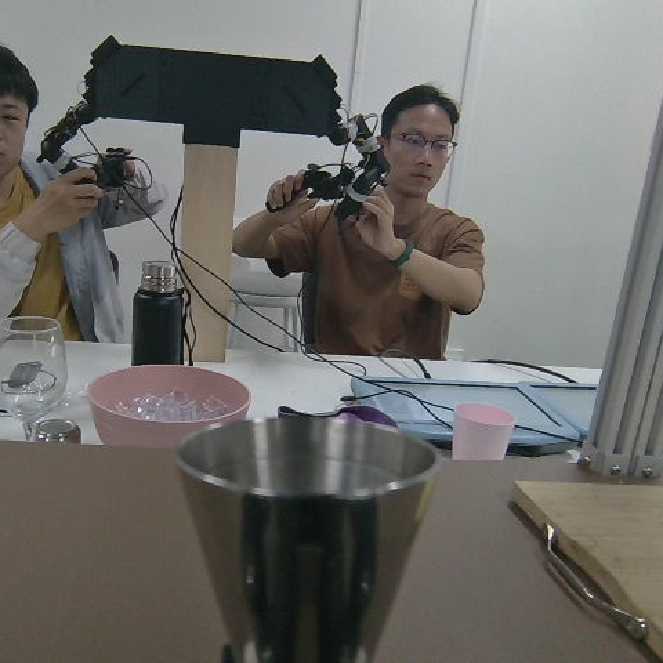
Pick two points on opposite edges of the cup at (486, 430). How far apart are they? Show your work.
Physical size ≈ 6.9 cm
Endpoints: (453, 430), (511, 430)
Size in the image = 511 - 453 = 58 px
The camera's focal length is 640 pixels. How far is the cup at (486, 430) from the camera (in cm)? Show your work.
Depth = focal length * physical size / size in the image = 640 * 6.9 / 58 = 76.1 cm
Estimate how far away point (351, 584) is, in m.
0.173
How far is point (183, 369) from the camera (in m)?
0.864
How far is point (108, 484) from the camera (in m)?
0.531
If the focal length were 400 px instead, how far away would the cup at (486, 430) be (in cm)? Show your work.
Depth = focal length * physical size / size in the image = 400 * 6.9 / 58 = 47.6 cm
